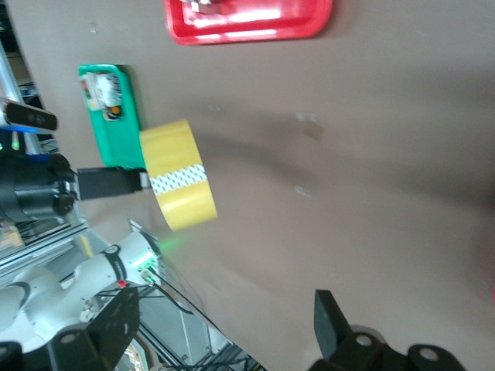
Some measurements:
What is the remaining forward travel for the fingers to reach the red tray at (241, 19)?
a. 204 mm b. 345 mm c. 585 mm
b.
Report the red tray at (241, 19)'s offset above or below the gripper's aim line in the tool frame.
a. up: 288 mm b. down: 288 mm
a.
